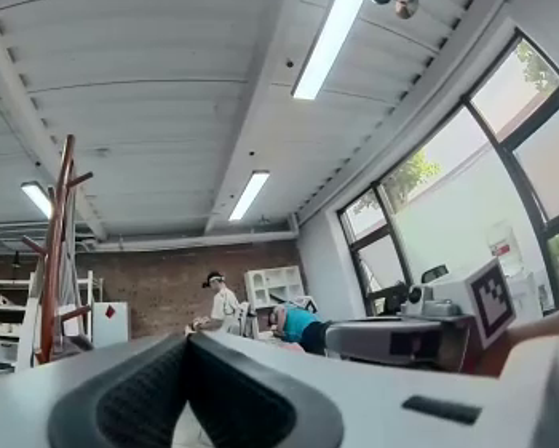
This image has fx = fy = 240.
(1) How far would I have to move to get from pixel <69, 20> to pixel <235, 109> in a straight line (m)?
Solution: 1.51 m
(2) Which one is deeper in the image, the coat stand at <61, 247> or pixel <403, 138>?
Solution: pixel <403, 138>
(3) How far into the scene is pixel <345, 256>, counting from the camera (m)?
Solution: 4.08 m
